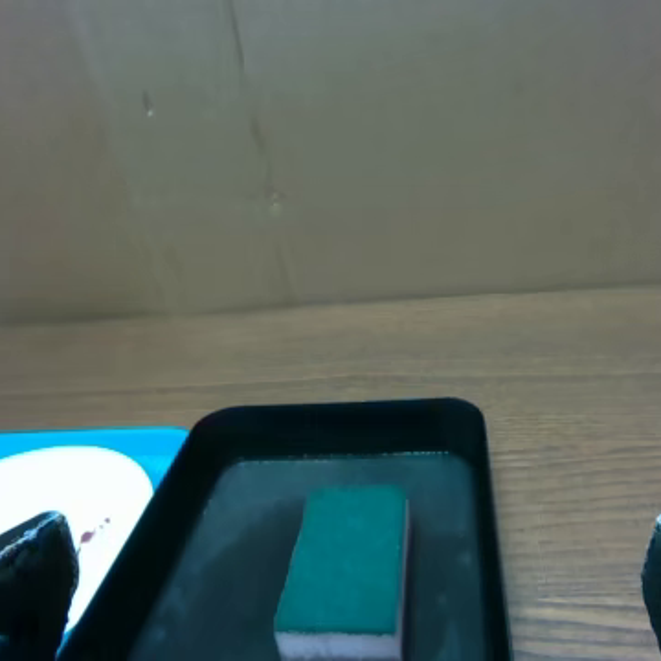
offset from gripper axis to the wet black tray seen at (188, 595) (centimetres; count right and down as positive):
(-9, 19)
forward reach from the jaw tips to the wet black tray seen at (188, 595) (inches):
6
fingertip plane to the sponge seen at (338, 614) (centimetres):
11
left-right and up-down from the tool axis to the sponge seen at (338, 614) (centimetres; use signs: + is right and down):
(-1, 15)
